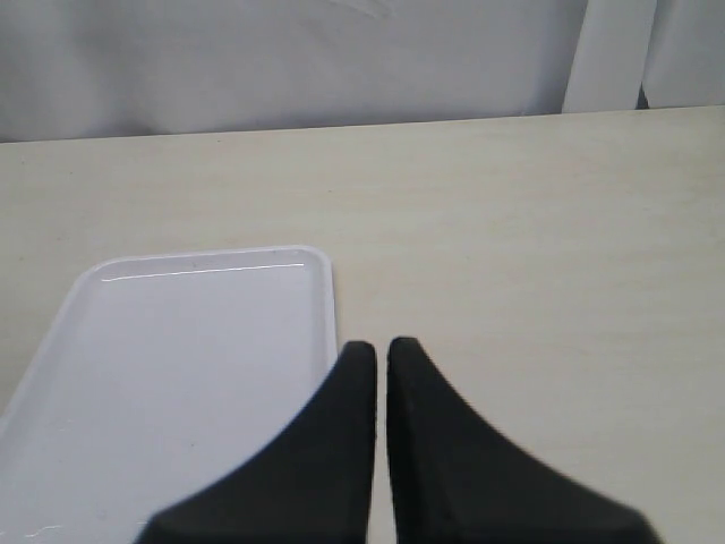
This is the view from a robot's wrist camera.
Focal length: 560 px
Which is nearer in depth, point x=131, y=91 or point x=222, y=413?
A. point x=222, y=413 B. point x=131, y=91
A. point x=222, y=413
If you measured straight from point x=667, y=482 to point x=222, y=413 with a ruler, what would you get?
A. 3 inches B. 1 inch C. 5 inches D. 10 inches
D. 10 inches
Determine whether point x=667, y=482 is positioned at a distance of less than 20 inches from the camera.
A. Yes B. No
A. Yes
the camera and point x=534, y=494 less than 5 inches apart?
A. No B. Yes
B. Yes
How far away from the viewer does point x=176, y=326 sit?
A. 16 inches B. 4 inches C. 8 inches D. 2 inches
A. 16 inches
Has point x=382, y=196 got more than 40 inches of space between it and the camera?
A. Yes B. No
B. No
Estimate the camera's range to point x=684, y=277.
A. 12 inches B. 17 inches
B. 17 inches
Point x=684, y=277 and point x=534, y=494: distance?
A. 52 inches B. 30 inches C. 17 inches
C. 17 inches
